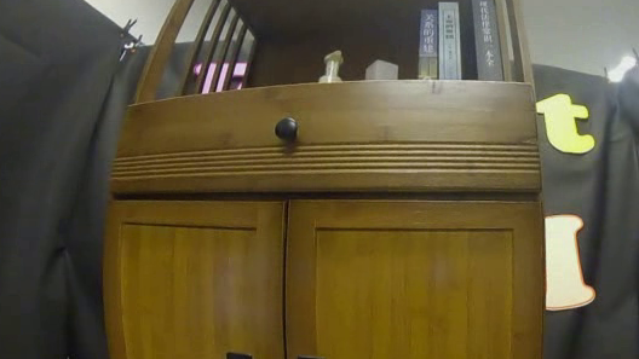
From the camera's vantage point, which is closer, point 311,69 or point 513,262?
point 513,262

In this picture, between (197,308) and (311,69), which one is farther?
(311,69)

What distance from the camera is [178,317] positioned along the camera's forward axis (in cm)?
41.0

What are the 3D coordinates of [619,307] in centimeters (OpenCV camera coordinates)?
(87.4, 43.1, 84.2)

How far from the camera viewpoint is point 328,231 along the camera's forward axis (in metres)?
0.40

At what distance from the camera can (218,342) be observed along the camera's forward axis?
0.39 m

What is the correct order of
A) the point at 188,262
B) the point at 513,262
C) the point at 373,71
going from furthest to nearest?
the point at 373,71 > the point at 188,262 > the point at 513,262

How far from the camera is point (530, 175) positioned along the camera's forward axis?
0.36m

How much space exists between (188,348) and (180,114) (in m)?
0.32

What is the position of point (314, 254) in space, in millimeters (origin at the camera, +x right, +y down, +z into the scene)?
(-7, 86, 392)

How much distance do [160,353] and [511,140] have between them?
1.628 feet

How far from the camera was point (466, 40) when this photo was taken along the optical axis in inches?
23.34

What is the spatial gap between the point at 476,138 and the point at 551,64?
1259mm

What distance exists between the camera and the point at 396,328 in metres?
0.35

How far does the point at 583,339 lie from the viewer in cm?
86.0

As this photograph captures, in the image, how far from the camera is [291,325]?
1.236 feet

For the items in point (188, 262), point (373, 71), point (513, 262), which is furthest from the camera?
point (373, 71)

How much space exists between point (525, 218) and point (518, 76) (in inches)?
8.83

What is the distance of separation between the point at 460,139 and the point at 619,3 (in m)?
1.77

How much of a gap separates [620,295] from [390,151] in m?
1.02

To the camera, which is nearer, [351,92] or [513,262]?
[513,262]

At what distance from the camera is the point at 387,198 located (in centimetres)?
39.2

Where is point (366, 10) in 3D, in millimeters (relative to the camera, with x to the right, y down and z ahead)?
(79, -431, 797)
